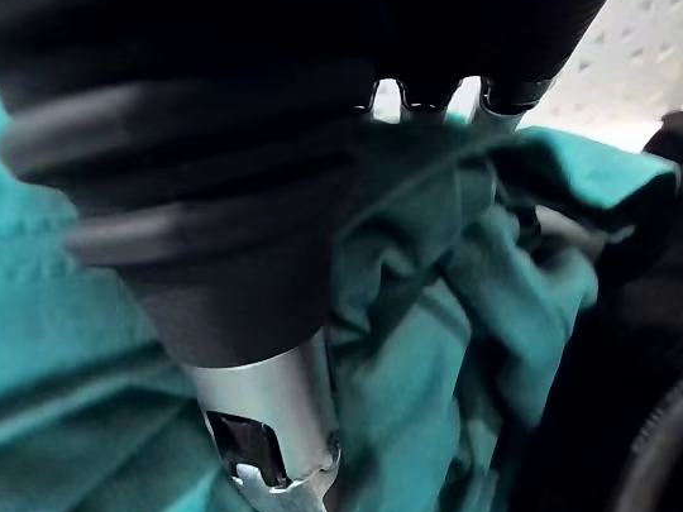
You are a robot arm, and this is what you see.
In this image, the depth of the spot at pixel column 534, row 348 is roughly 10.2 cm.
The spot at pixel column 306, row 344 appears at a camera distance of 6.3 cm.
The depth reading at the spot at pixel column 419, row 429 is 9.2 cm.
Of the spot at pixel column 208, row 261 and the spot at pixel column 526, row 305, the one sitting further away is the spot at pixel column 526, row 305.
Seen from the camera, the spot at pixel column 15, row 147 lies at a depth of 5.3 cm.
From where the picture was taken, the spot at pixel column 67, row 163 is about 5.3 cm away.
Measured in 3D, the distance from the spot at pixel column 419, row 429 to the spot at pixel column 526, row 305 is 4.3 cm.
